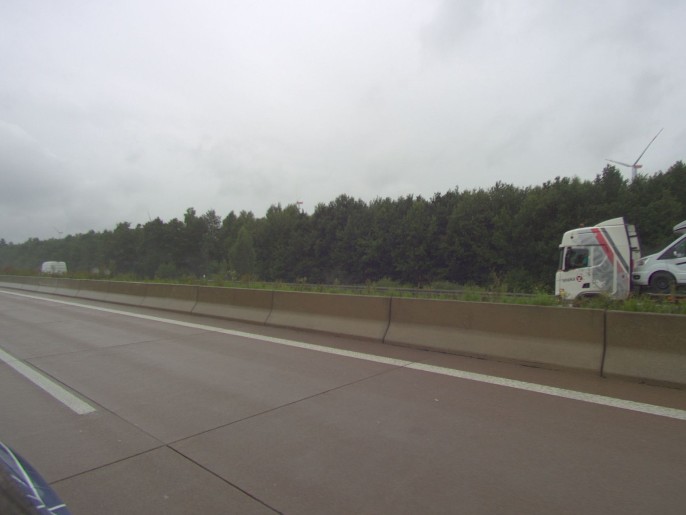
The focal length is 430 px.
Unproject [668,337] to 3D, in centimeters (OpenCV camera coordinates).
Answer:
(387, 93, 495)

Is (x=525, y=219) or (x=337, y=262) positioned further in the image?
(x=337, y=262)

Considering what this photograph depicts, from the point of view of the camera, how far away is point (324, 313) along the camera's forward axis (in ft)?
29.6

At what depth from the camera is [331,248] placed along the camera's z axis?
74809 millimetres

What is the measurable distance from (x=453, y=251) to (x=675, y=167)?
26860 millimetres

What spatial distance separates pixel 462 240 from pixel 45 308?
163 feet

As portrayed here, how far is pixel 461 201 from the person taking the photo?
67.5 m

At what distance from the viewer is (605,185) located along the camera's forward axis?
49.8 m

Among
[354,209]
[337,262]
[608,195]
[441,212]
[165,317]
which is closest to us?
[165,317]

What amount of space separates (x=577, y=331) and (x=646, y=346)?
0.79 meters

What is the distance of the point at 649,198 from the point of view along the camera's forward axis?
47.0 metres

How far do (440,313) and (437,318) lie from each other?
0.09 m

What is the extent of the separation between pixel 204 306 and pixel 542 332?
30.1 feet

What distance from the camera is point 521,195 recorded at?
5982 centimetres

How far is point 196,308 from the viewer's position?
12434 millimetres

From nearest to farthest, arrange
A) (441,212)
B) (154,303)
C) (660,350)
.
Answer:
(660,350) → (154,303) → (441,212)

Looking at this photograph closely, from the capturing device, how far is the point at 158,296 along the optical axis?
46.8 ft

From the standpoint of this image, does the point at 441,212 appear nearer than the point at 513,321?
No

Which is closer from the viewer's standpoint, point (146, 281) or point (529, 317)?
point (529, 317)

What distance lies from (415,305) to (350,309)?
4.84ft

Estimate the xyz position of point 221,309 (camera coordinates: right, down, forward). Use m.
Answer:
(-3.19, 1.33, 11.56)

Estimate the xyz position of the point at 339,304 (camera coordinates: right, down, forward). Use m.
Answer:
(-0.05, 0.92, 8.71)

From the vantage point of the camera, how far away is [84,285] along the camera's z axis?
1935 cm
